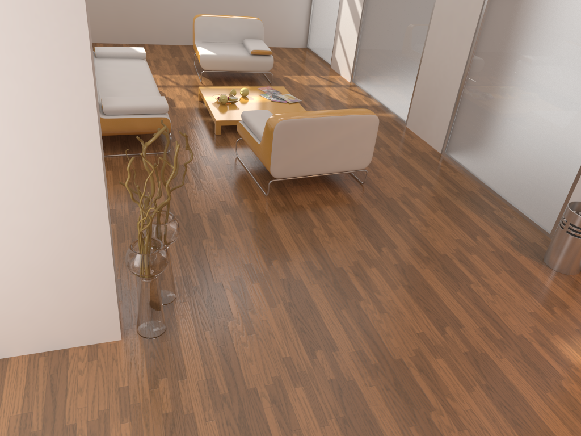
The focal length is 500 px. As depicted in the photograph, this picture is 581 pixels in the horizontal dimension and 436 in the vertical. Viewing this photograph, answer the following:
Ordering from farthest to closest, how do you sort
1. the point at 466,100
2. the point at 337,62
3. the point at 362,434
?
the point at 337,62 > the point at 466,100 > the point at 362,434

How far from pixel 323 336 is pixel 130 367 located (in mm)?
1008

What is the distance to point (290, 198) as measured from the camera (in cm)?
399

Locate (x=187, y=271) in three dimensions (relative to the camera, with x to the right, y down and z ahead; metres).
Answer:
(-0.63, 0.33, 3.10)

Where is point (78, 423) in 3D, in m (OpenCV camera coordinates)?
(-0.91, 0.88, 2.16)

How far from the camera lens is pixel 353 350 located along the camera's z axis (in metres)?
2.68

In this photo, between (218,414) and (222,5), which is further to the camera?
(222,5)

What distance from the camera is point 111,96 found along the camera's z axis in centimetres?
449

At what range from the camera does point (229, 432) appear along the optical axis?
2.20m

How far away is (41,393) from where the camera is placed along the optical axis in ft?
7.45

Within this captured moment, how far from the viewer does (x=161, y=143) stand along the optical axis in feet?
15.2

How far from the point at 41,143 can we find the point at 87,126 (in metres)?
0.18

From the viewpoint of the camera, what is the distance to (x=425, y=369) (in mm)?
2622

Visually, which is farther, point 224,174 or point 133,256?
point 224,174

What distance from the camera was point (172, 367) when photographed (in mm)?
2466

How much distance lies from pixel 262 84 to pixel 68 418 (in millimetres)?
4965

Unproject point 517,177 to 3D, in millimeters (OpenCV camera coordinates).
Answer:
(1872, -330, 4156)

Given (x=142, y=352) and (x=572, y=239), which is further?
(x=572, y=239)

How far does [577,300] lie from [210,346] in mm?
2359

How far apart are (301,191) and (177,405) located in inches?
86.7

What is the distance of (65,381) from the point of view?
7.67 feet

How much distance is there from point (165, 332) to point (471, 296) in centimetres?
188

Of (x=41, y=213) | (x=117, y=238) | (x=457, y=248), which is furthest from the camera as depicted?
(x=457, y=248)
